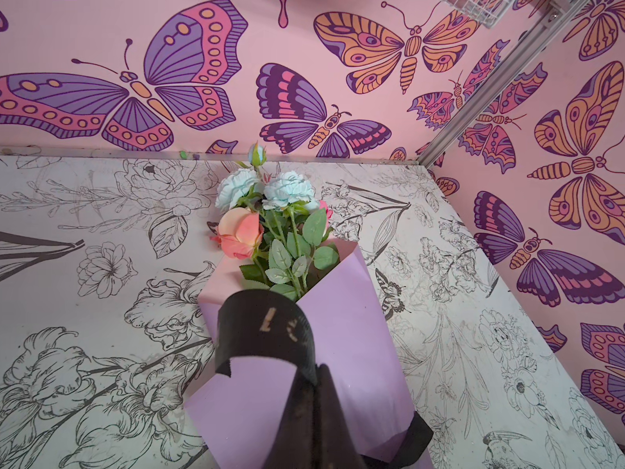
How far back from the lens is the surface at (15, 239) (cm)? Its depth is about 28.4 cm.
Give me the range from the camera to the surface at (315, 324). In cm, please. I'd say 32.8 cm.
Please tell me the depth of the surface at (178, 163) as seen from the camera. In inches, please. Looks like 16.6 in.
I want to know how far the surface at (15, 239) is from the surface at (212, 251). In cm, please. My estimate is 20.1 cm.
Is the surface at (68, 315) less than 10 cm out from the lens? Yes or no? no
